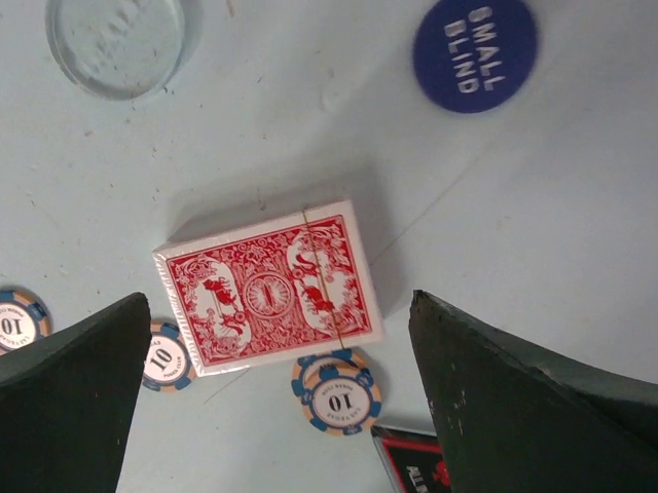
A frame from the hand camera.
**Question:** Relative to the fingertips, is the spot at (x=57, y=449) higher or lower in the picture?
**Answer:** lower

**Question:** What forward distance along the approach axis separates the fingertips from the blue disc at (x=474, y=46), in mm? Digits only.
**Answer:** 89

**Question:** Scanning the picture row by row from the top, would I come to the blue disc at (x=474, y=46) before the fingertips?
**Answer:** yes

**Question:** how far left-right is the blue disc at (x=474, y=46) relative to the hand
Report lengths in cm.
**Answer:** right by 7.7

